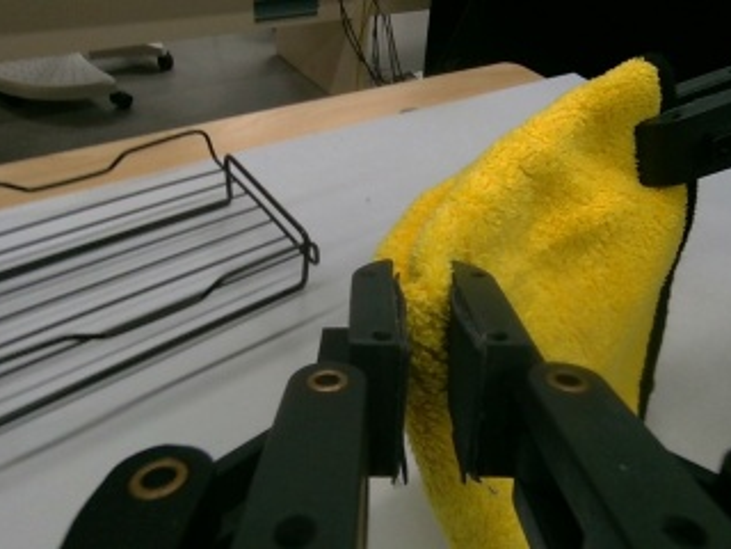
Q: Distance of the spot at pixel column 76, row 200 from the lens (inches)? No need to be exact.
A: 15
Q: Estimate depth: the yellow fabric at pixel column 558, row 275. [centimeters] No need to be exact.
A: 14
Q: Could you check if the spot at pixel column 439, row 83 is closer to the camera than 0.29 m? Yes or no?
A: No.
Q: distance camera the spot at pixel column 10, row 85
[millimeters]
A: 1507
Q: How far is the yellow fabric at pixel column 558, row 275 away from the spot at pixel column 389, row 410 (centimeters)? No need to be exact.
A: 9
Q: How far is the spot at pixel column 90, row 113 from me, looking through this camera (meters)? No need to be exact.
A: 1.63
